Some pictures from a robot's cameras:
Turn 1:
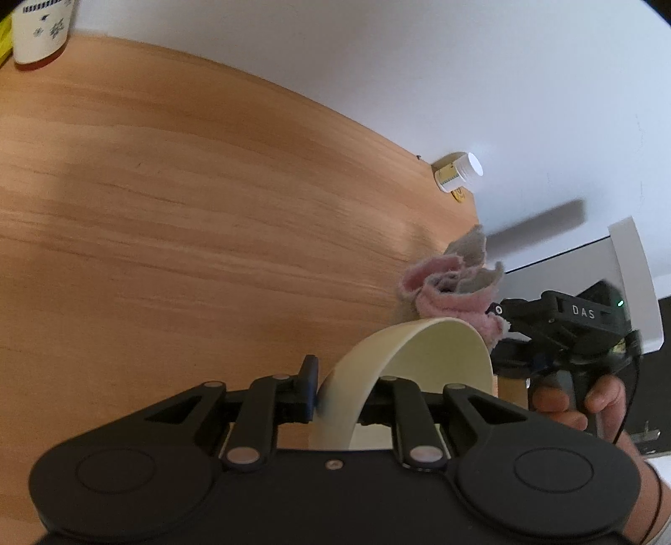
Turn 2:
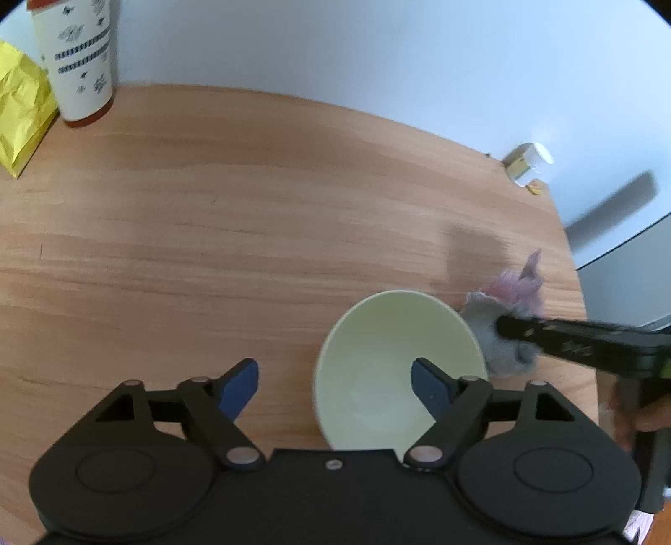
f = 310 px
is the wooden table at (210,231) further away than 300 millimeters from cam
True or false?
false
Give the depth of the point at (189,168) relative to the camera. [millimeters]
236 millimeters
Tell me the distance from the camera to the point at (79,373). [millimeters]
158 millimeters
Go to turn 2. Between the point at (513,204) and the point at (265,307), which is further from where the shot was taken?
the point at (513,204)
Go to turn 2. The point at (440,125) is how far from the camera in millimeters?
348 millimeters
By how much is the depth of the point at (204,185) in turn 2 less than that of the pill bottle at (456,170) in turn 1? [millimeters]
176 millimeters
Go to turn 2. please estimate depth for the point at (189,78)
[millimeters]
258 millimeters
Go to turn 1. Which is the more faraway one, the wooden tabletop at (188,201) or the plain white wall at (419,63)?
the plain white wall
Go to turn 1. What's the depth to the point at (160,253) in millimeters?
192 millimeters
